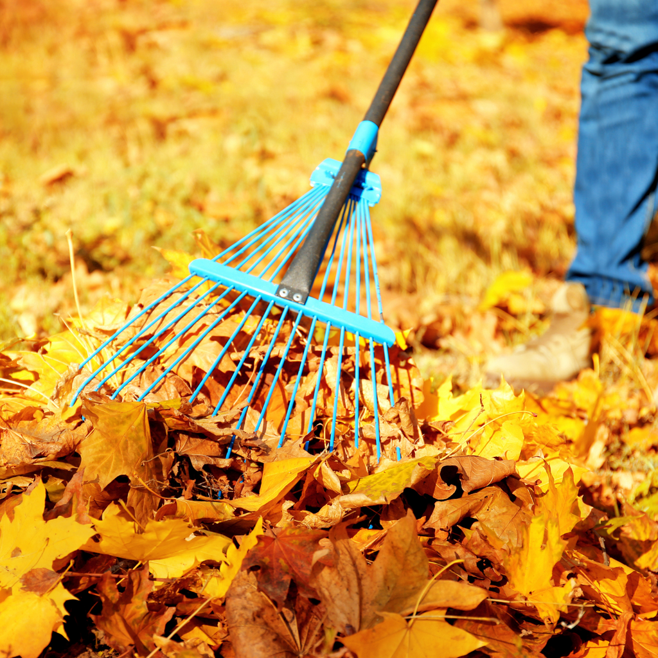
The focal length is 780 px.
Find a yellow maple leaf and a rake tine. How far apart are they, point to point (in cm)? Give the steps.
Yellow maple leaf: at (157, 543), depth ≈ 77.4 cm
Rake tine: at (371, 345), depth ≈ 99.6 cm
Offset in the image plane ≈ 29.5 cm
Depth offset = 99.6 - 77.4 = 22.2 cm
Total distance = √(offset in the image plane² + depth offset²) = √(29.5² + 22.2²) = 36.9 cm
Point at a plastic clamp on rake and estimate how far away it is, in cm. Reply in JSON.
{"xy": [360, 182], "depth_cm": 117.3}
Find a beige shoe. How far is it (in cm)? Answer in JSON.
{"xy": [550, 346], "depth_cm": 139.7}
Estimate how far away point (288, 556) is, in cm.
78.7
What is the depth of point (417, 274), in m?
1.669
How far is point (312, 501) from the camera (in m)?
0.885
